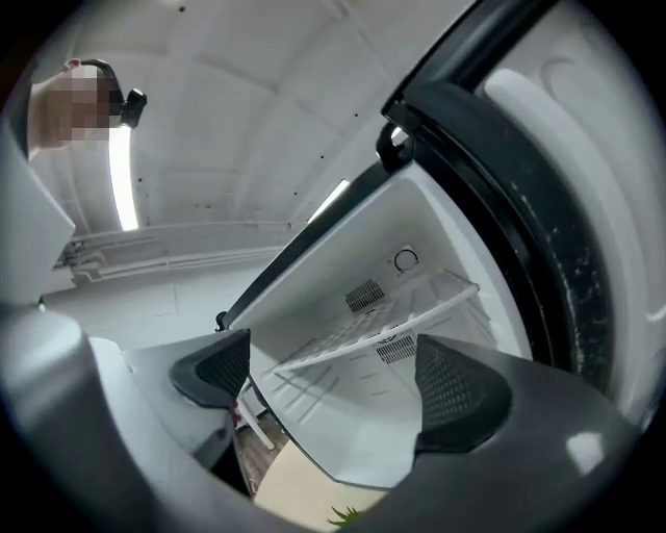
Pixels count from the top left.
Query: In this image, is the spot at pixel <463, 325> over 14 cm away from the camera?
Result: Yes.
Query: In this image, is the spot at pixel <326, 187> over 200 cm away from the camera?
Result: Yes.
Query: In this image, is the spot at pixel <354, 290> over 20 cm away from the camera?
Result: Yes.
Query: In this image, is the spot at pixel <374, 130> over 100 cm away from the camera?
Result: Yes.
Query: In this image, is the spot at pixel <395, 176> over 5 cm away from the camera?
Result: Yes.
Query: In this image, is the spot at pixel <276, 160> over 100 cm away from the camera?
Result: Yes.
